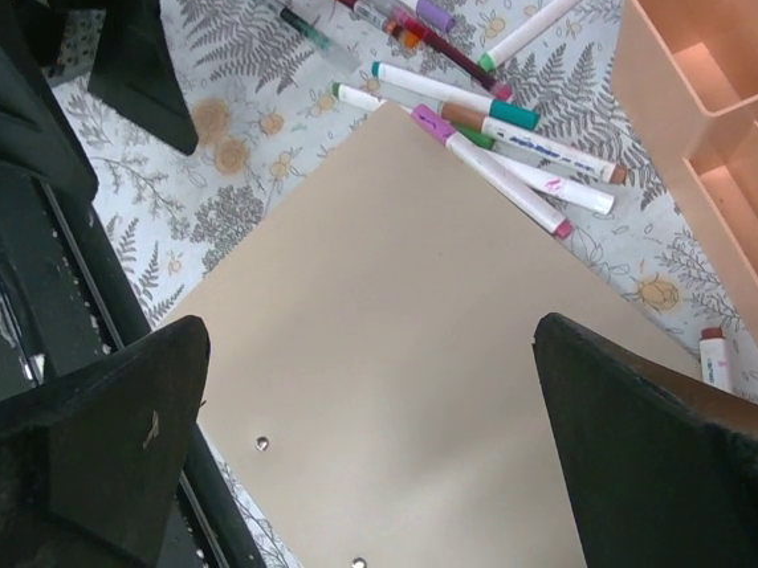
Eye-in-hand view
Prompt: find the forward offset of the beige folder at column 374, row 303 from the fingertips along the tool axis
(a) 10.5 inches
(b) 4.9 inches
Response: b

